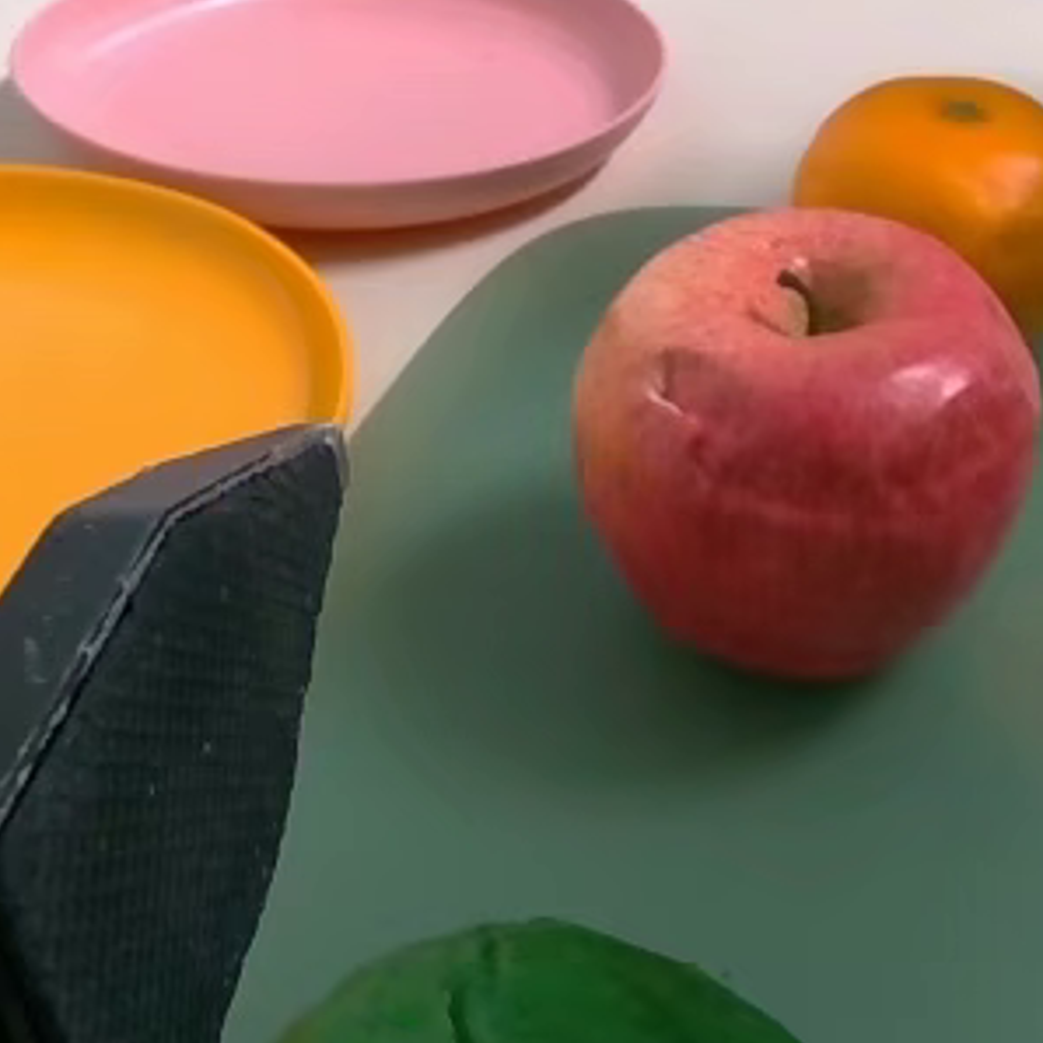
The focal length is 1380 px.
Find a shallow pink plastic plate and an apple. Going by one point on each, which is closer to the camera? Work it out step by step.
Shallow pink plastic plate: pixel (334, 82), depth ~ 43.7 cm
Apple: pixel (810, 390), depth ~ 20.4 cm
Compare the depths: 20.4 < 43.7
Closer: apple
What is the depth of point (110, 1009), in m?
0.064
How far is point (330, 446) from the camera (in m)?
0.098
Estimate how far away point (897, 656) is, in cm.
24.3
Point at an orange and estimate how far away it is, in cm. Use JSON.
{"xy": [950, 155], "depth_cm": 30.4}
